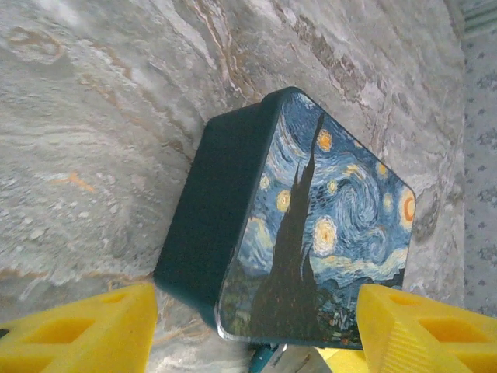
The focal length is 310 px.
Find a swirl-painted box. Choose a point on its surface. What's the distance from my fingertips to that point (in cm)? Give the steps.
Where the fingertips would meet: pixel (256, 301), depth ~ 9.3 cm
Swirl-painted box: pixel (292, 217), depth ~ 15.8 cm
Forward = object depth - fingertip depth = 15.8 - 9.3 = 6.5 cm
Right of the fingertips ~ 1.9 cm
Down from the fingertips ~ -1.9 cm
Total distance = sqrt(forward**2 + right**2 + down**2) = sqrt(6.5**2 + 1.9**2 + (-1.9)**2) = 7.0 cm
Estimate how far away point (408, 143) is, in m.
0.421
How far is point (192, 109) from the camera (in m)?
0.206
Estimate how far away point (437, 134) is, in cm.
49.2
